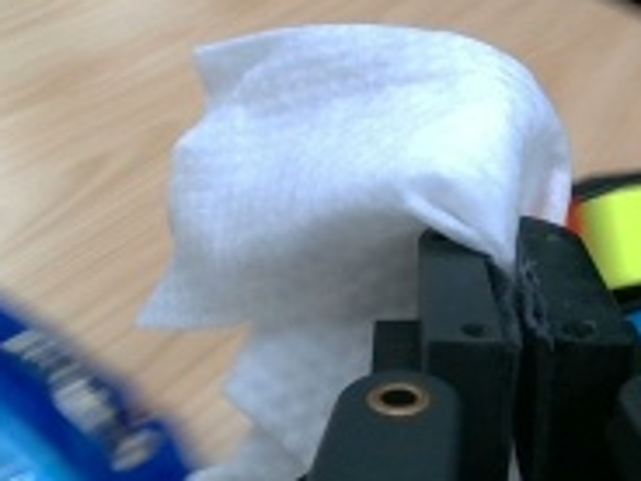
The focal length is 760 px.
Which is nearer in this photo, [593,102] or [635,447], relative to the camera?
[635,447]

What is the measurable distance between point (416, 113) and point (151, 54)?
0.304m

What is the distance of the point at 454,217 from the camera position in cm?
10.4

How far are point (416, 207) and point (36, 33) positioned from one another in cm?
35.5

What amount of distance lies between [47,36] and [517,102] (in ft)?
1.118

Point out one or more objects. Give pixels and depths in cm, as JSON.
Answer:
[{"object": "sheet", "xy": [377, 179], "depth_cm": 11.1}]

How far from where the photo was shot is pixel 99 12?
1.399ft

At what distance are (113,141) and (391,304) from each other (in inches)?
9.83

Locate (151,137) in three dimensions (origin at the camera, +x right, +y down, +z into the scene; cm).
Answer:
(-7.4, -4.6, 35.3)

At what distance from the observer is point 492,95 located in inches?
4.76

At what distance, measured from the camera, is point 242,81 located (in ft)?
0.487

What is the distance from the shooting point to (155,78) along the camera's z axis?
386mm

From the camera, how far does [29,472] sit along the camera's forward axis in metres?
0.214

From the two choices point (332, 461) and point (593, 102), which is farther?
point (593, 102)

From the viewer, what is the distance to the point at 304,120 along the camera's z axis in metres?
0.137

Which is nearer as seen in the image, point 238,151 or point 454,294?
point 454,294

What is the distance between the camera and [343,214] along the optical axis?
11.7cm

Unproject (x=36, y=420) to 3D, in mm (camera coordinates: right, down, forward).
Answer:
(-79, 51, 224)
